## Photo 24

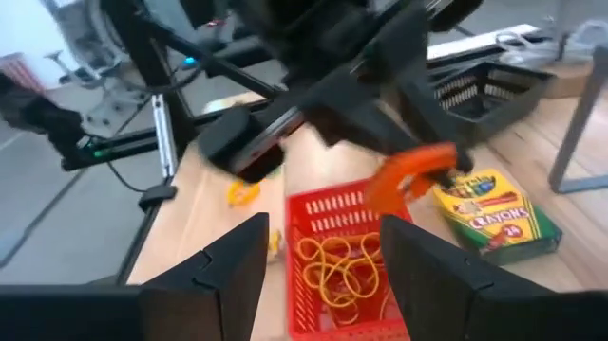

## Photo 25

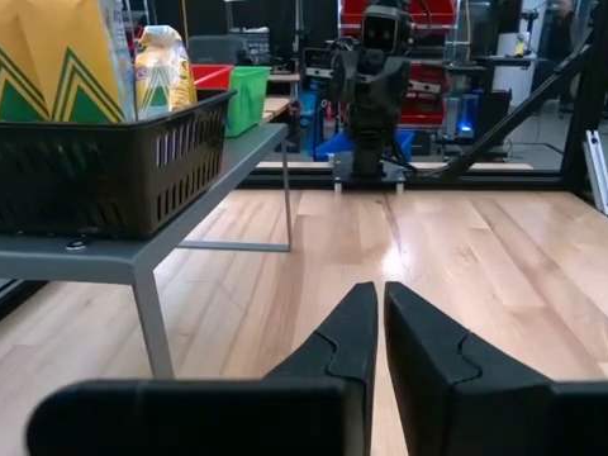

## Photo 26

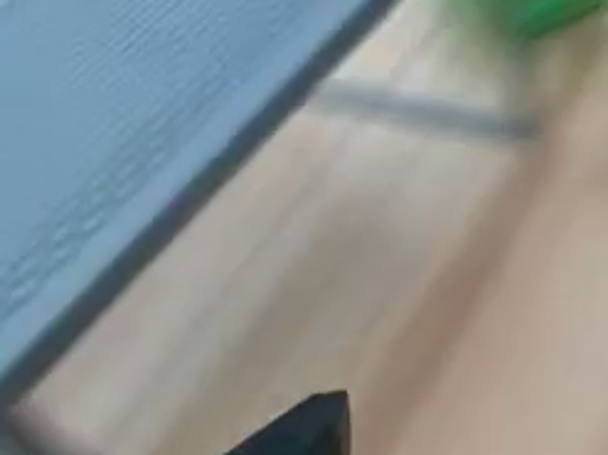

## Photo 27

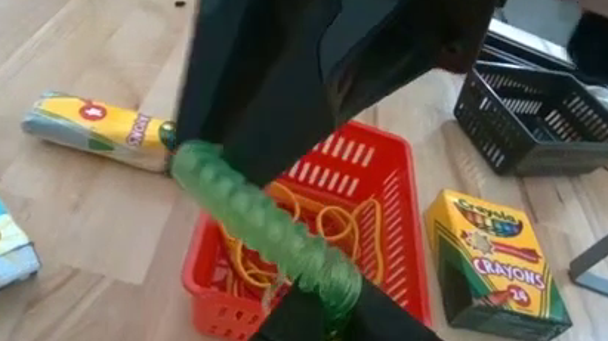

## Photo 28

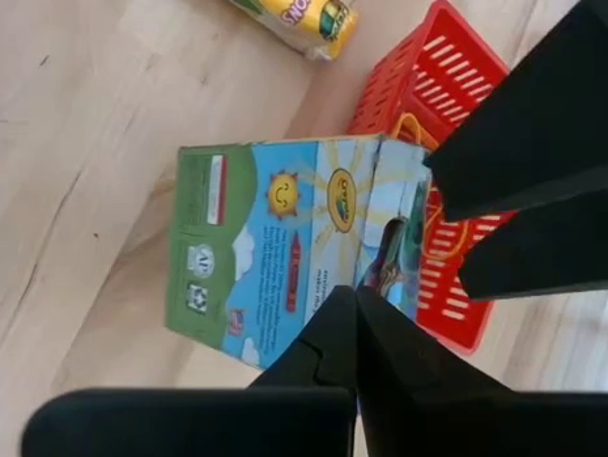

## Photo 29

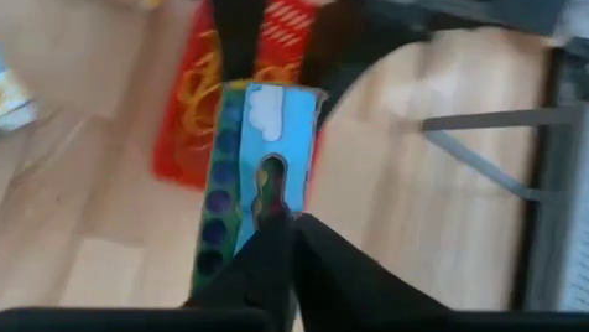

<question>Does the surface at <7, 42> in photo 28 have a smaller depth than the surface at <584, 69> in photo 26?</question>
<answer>Yes.</answer>
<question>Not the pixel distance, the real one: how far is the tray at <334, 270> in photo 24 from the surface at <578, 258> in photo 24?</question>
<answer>Approx. 21.3 cm.</answer>
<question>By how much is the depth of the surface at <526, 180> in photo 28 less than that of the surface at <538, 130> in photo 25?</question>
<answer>408.6 cm.</answer>
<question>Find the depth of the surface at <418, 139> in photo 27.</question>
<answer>Approx. 43.5 cm.</answer>
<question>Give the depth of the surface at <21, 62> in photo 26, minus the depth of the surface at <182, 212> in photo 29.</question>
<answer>10.1 cm.</answer>
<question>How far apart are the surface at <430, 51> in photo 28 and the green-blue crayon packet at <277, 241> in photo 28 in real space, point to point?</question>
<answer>Approx. 16.5 cm.</answer>
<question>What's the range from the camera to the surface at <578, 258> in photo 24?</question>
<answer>Approx. 26.8 cm.</answer>
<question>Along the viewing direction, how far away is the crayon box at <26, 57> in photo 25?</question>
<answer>Approx. 18.0 cm.</answer>
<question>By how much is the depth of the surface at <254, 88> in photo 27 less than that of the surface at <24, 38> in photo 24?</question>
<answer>295.9 cm.</answer>
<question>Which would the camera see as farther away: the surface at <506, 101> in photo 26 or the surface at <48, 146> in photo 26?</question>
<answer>The surface at <506, 101> in photo 26.</answer>
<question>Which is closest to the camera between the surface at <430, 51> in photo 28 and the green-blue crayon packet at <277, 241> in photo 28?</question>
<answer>The green-blue crayon packet at <277, 241> in photo 28.</answer>
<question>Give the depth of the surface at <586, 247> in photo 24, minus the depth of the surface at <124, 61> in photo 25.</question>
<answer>7.7 cm.</answer>
